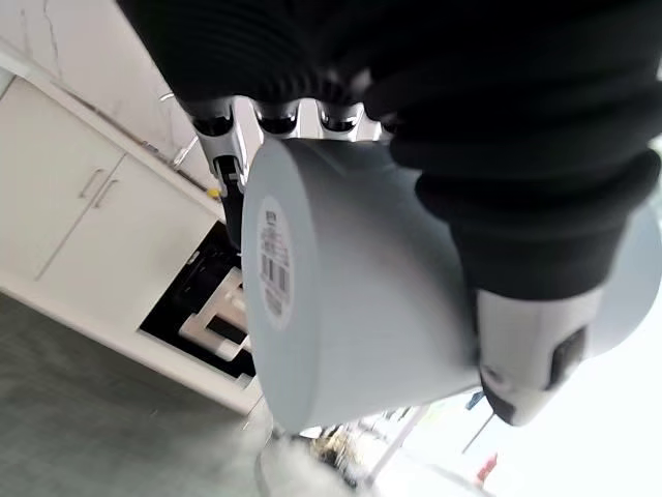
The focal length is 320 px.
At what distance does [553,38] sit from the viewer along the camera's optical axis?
3.8 centimetres

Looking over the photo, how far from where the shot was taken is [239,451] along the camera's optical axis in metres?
1.32

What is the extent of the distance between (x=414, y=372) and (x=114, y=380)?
145.8 centimetres

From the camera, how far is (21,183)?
1.13 m

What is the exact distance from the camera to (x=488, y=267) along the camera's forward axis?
63 millimetres

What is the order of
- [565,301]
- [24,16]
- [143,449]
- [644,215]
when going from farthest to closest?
[24,16]
[143,449]
[644,215]
[565,301]

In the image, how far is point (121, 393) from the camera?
116.8 cm

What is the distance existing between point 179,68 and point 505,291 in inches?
3.48

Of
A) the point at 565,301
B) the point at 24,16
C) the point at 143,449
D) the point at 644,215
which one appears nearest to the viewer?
the point at 565,301

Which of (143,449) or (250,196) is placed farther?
(143,449)

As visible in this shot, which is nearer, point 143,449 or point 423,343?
point 423,343

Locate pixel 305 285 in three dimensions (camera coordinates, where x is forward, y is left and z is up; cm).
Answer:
(7.5, 0.8, -0.4)

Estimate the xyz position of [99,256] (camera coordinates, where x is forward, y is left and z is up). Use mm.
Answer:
(1255, 926, 45)

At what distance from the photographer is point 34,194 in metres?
1.15

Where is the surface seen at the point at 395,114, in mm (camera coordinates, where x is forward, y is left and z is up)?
(60, -11, 28)

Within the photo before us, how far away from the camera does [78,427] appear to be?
3.121ft

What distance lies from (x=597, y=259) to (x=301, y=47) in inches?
2.63

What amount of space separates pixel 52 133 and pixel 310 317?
4.999 ft

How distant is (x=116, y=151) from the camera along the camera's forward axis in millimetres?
1186

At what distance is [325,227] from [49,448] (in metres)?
1.19

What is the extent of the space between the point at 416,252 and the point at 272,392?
6.6cm

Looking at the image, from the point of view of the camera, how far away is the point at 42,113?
3.618ft

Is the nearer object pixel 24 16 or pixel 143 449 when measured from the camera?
pixel 143 449
